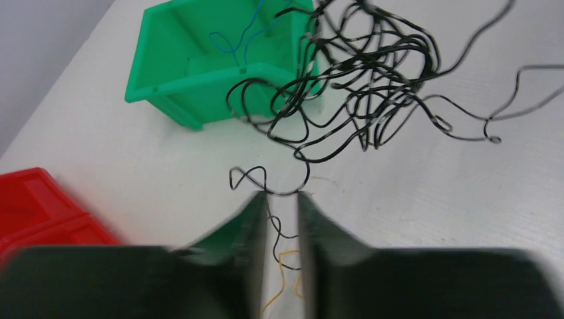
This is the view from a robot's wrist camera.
(1) how far away is point <222, 208> from the camera in this shot
[a] 29 centimeters [b] 17 centimeters
Solution: [a]
(2) So which is further, point <16, 201> or point <501, 189>?
[a] point <501, 189> [b] point <16, 201>
Solution: [b]
(3) What is the distance between the camera and point <360, 73>?
[a] 7 centimeters [b] 14 centimeters [c] 3 centimeters [d] 30 centimeters
Solution: [d]
(4) Report the point-to-point distance between point <501, 189> and point <222, 208>.
[a] 244 centimeters [b] 114 centimeters [c] 53 centimeters [d] 25 centimeters
Solution: [d]
(5) How far back from the lens is point <56, 224>?
[a] 3 centimeters [b] 13 centimeters [c] 6 centimeters [d] 28 centimeters
Solution: [d]
